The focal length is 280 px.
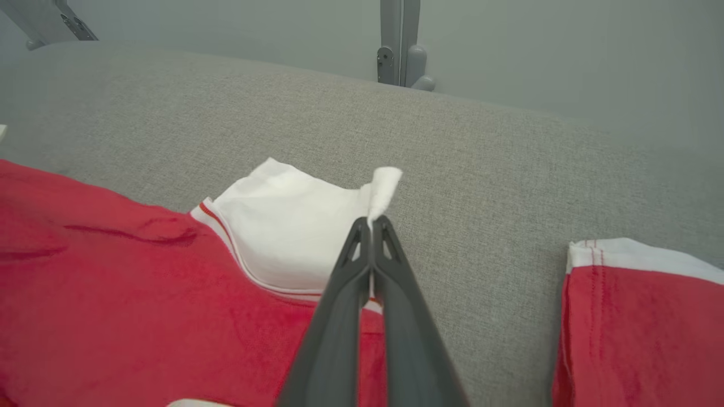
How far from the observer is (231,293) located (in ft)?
0.64

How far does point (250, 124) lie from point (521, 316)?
0.928ft

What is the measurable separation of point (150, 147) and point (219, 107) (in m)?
0.08

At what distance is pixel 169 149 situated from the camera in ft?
0.87

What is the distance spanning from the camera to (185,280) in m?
0.20

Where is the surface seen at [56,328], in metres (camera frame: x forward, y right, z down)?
(0.191, -0.219, 0.091)

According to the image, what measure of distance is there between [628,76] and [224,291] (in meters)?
0.67

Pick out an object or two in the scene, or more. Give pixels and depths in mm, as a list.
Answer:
- grey metal post (394, 43): 559 mm

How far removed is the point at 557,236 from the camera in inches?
8.19

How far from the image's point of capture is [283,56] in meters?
0.67

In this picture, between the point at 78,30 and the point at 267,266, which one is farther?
the point at 78,30

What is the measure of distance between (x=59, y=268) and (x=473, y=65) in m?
0.66

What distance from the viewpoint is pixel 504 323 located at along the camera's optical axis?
17.8 centimetres

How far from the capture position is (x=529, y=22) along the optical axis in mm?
452

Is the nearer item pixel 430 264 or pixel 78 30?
pixel 430 264

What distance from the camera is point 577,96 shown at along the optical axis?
20.29 inches

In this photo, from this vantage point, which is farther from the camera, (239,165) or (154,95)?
(154,95)

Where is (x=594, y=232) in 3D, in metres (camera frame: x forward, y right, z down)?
(0.209, 0.180, 0.023)
